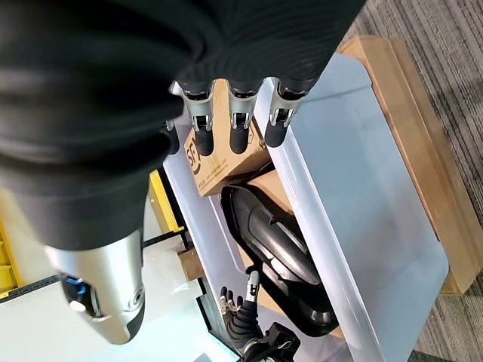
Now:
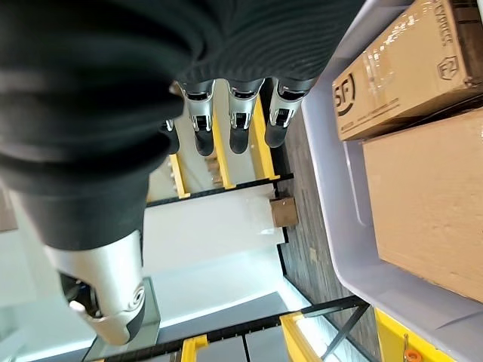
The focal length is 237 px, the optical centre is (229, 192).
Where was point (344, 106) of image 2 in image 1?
[195, 166]
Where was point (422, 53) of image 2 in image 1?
[229, 124]
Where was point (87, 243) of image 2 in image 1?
on the gripper
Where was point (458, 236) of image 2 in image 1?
[298, 271]
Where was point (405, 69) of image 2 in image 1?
[223, 136]
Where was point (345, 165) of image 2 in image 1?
[215, 218]
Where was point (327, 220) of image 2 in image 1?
[208, 274]
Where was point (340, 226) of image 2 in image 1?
[221, 277]
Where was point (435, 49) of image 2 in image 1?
hidden
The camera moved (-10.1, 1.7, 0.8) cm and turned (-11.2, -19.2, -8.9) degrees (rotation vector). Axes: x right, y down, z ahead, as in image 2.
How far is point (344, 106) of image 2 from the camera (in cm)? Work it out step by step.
In image 1: (195, 166)
Lens distortion: small
Corrected for the turn = (195, 166) rotated by (11.2, 19.2, 8.9) degrees = (284, 118)
Parallax in x = 284 - 344 = -60 px
Pixels from centre = 284 - 229 = 55 px
Depth = (focal length * move right - pixels from centre * move ahead) / parallax = (237 * (-10.1) - 55 * 0.8) / (-60) = (-2393.7 - 44) / (-60) = -2437.7 / (-60) = 40.6 cm
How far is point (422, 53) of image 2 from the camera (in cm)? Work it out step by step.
In image 1: (229, 124)
Lens distortion: small
Corrected for the turn = (229, 124) rotated by (11.2, 19.2, 8.9) degrees = (332, 71)
Parallax in x = 332 - 422 = -90 px
Pixels from centre = 332 - 229 = 103 px
Depth = (focal length * move right - pixels from centre * move ahead) / parallax = (237 * (-10.1) - 103 * 0.8) / (-90) = (-2393.7 - 82.4) / (-90) = -2476.1 / (-90) = 27.5 cm
